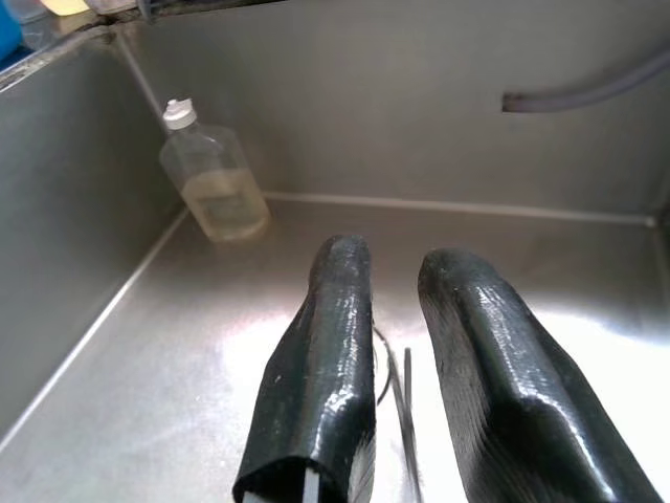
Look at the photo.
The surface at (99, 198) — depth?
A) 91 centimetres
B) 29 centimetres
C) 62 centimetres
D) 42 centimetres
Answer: D
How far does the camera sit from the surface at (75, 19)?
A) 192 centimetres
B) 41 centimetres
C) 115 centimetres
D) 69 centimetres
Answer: B
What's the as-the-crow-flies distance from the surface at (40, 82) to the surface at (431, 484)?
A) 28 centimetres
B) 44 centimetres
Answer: B
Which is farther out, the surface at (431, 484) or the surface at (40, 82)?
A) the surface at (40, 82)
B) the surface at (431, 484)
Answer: A
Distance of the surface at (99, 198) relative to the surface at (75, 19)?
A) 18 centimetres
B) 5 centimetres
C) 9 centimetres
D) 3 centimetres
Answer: A
